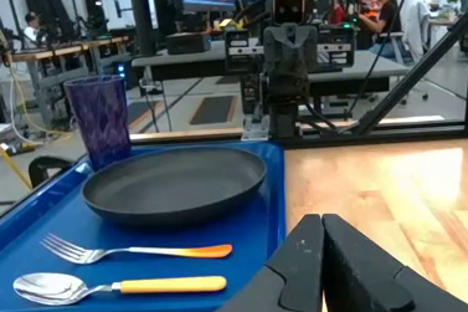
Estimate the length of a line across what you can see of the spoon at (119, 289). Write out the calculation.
Real span: about 20.2 cm
Edge pixels: (14, 289), (222, 289)
Span in pixels = 222 - 14 = 208 px
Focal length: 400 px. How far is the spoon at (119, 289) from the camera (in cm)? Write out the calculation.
Distance from the camera = focal length * real span / span in pixels = 400 * 20.2 / 208 = 38.8 cm
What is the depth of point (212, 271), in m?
0.404
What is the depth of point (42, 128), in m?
4.465
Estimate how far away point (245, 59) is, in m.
0.574
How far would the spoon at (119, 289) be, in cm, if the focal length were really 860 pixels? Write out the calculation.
Distance from the camera = focal length * real span / span in pixels = 860 * 20.2 / 208 = 83.5 cm
